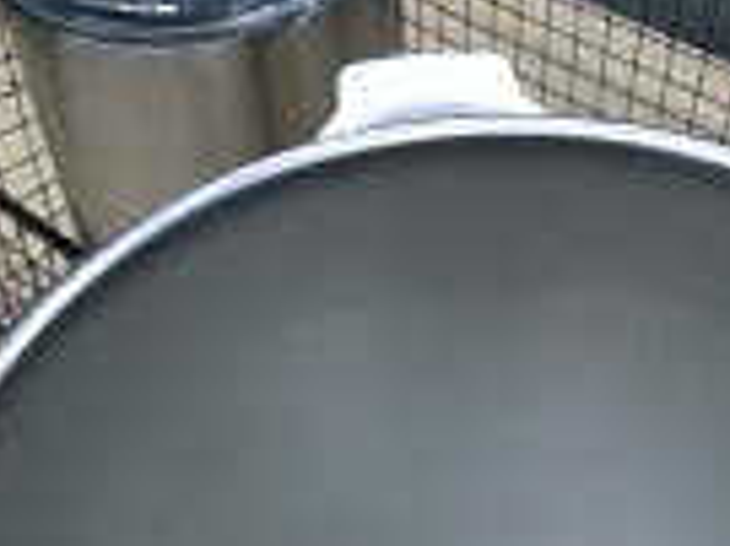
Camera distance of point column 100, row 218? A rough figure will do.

approx. 277 mm

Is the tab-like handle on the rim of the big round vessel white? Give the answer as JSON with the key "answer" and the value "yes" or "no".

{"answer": "yes"}

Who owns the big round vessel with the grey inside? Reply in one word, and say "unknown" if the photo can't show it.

Unknown

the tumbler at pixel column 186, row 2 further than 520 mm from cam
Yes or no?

no

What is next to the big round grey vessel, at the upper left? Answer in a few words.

A metallic tumbler

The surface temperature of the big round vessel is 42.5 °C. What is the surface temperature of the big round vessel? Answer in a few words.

42.5 °C

